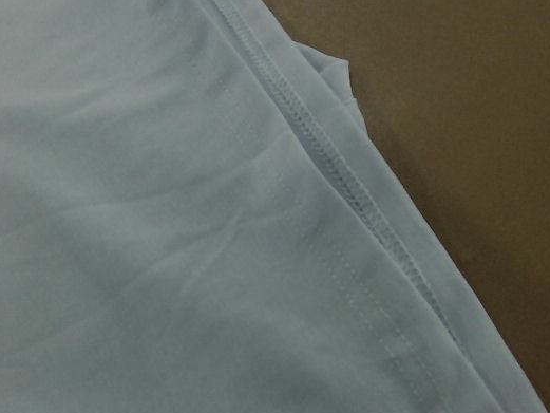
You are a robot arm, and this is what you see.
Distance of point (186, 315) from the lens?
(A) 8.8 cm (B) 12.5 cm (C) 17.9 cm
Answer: C
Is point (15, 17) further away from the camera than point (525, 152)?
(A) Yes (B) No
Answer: A
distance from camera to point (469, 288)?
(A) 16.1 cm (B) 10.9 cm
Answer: A
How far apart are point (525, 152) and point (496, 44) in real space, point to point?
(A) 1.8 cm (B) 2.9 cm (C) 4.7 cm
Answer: C
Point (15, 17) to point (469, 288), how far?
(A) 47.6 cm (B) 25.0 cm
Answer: B
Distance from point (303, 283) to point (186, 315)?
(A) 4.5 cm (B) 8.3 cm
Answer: A
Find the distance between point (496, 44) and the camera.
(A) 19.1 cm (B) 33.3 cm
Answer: A
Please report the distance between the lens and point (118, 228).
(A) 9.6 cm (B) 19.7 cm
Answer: B
